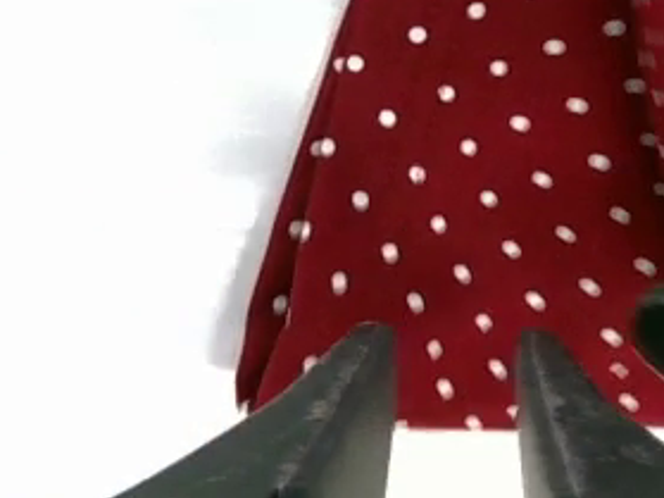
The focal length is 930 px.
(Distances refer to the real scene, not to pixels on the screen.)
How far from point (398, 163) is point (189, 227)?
4.1 centimetres

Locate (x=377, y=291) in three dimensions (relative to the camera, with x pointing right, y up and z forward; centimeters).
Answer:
(0.9, -0.8, 18.4)

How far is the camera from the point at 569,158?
184mm

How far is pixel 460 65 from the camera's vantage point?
17.7 centimetres

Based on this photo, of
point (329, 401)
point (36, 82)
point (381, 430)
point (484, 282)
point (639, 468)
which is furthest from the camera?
point (484, 282)

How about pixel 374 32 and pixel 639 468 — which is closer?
pixel 639 468

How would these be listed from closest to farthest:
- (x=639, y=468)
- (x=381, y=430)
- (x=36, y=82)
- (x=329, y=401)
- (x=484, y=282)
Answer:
(x=639, y=468) → (x=329, y=401) → (x=381, y=430) → (x=36, y=82) → (x=484, y=282)

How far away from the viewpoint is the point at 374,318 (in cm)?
18.4

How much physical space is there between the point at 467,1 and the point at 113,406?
0.340 feet

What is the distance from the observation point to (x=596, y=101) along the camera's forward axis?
7.08 inches

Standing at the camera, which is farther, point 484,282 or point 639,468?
point 484,282

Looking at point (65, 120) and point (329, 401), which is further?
point (65, 120)

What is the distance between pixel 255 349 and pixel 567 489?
115mm

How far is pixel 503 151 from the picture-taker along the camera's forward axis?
184mm

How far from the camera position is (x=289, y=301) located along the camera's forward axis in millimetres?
186

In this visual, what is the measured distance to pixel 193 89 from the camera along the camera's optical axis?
0.17 meters

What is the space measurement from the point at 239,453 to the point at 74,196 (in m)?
0.09

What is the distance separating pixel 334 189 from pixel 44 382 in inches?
2.57

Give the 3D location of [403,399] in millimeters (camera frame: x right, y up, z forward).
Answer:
(15, -31, 194)

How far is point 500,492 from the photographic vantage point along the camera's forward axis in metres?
0.23

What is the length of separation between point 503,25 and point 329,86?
35 mm

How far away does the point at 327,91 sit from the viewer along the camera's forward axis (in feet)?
0.58

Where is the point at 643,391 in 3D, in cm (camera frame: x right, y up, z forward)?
(7.1, -3.3, 20.4)
